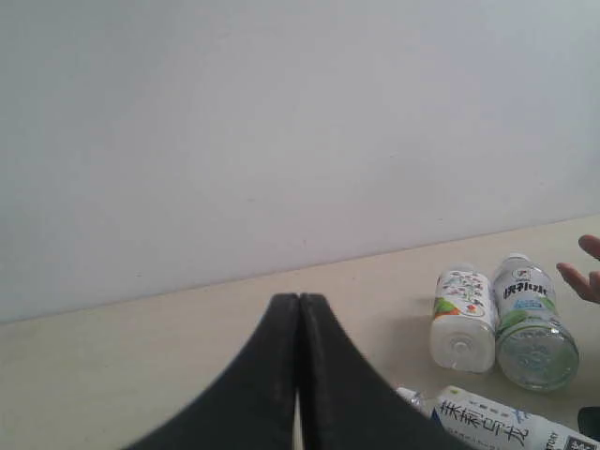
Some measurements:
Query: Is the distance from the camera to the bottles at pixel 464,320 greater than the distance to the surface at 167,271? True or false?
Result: False.
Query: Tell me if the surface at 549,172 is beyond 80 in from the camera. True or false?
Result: False.
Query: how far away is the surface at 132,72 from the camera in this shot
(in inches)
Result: 23.3 in.
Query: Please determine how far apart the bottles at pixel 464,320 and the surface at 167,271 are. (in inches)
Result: 17.0 in.
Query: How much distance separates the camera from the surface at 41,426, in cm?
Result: 44.9 cm.
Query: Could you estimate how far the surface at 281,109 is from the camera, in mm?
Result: 664 mm.
